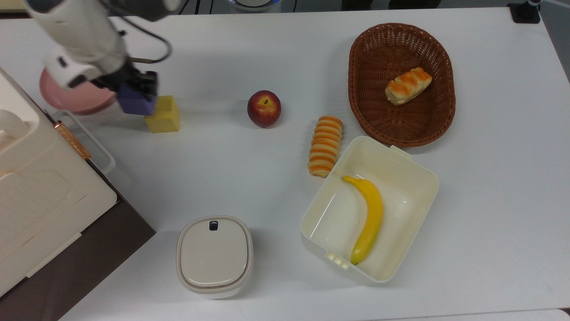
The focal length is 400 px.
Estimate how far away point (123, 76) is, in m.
0.701
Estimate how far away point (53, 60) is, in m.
0.633
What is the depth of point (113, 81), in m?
0.700
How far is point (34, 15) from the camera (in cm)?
51.4
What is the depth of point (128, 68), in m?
0.705
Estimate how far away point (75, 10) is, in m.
0.518
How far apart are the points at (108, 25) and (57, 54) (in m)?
0.104
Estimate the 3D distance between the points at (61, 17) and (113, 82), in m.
0.197
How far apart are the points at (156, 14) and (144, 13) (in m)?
0.016
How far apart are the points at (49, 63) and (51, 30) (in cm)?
12.1
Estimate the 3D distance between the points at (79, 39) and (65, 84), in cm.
10.8
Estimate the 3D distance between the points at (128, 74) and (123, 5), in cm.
15.7
